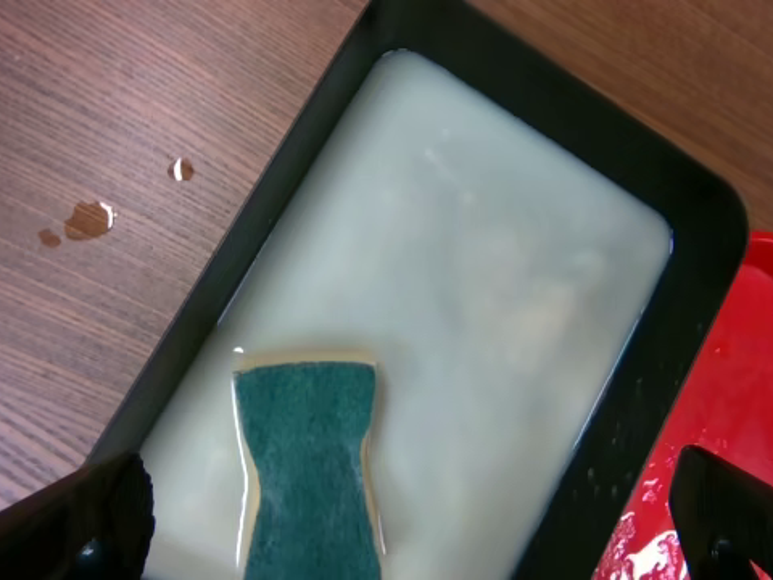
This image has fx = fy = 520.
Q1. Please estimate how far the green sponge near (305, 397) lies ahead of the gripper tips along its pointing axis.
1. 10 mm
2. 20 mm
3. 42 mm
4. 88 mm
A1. 4.

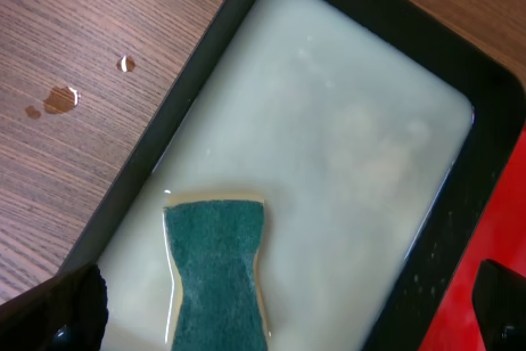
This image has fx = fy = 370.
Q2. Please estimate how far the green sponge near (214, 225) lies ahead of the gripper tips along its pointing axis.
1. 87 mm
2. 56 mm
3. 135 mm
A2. 1.

